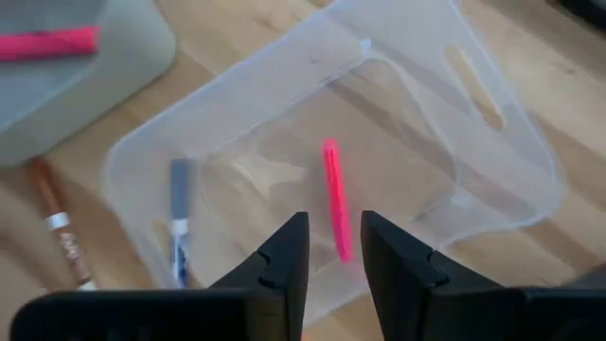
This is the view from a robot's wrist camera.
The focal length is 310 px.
(1) Let me know the depth of the spot at pixel x=137, y=317. Answer in centimetres.
Solution: Maybe 3.5 cm.
(2) Please report the distance between the lens and the spot at pixel x=390, y=119. Answer in centimetres.
Solution: Close to 22.2 cm.
(3) Checking: how far is the pink marker @ x=335, y=199 from my camera right now (centimetres)?
Solution: About 22.4 cm.
(4) How far is the spot at pixel x=345, y=45 from where the picture was taken (centimetres)?
Solution: 22.5 cm, roughly.
(5) Find the depth of the spot at pixel x=115, y=241. Answer in centimetres.
Solution: It's 24.2 cm away.
(6) Judging from the image, how far is the pink marker @ x=335, y=199 from the spot at pixel x=345, y=45 (centimetres)?
Solution: They're about 11.2 cm apart.
(7) how far away is the spot at pixel x=456, y=35 from the camera in this shot
Answer in centimetres.
Solution: Approximately 21.7 cm.
